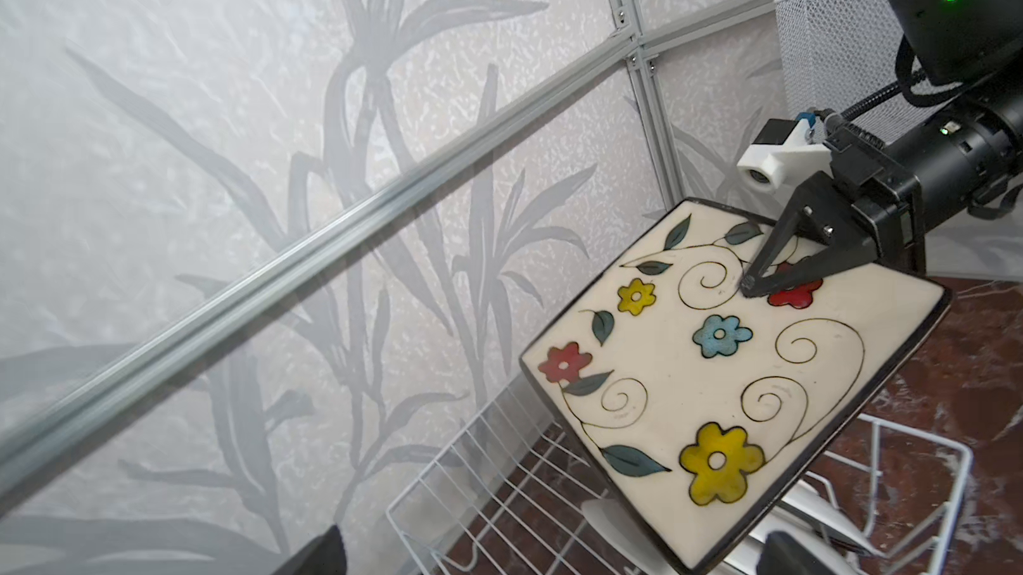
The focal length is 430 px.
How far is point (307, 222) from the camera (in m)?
0.454
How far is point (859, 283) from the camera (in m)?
0.268
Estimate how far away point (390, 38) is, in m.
0.484
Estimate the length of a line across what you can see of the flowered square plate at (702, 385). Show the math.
True size ≈ 21.2 cm
Edge pixels: (622, 254), (826, 443)
Apparent size = √((826 − 622)² + (443 − 254)²) = 278 px
